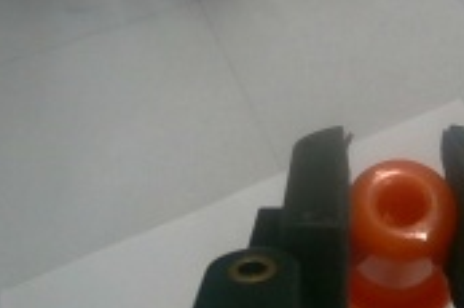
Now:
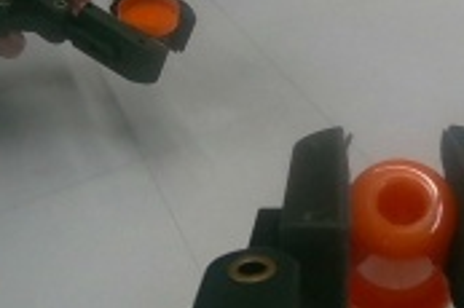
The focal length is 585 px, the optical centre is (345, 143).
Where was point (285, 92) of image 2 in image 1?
out of view
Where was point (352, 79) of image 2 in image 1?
out of view
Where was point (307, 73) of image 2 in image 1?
out of view
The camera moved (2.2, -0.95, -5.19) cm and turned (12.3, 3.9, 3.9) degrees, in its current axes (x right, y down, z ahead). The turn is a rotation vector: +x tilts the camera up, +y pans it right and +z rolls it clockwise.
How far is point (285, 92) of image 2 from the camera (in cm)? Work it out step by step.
In image 1: out of view, so can't triangulate
Depth by eye ≈ 33.2 cm
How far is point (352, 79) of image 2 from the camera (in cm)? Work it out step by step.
In image 1: out of view, so can't triangulate
Depth by eye ≈ 33.7 cm
